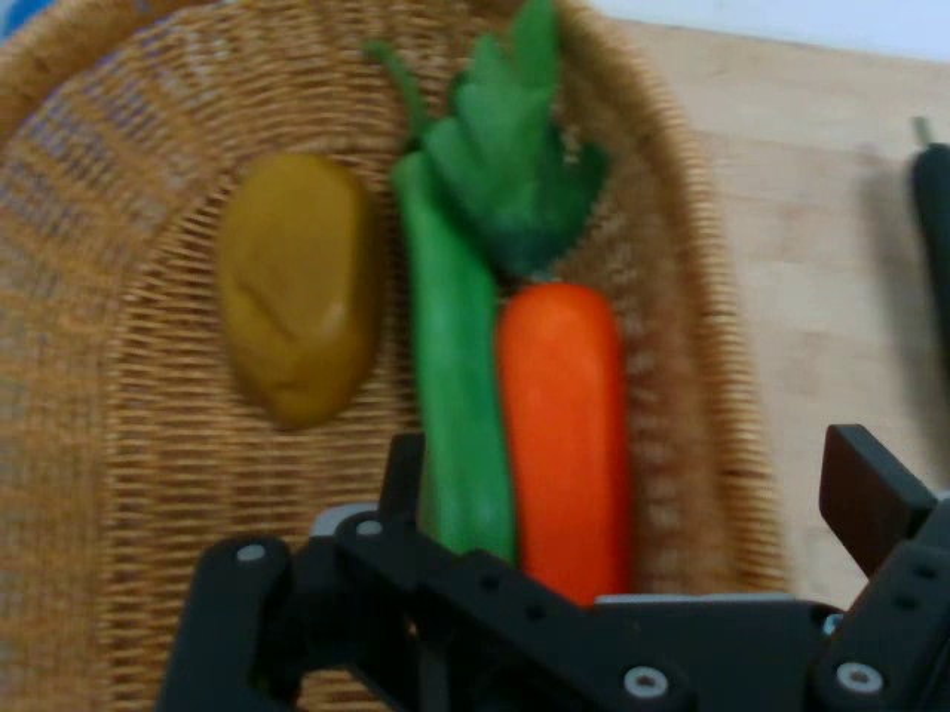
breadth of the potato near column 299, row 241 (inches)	2.1
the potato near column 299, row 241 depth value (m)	0.291
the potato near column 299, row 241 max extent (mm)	93
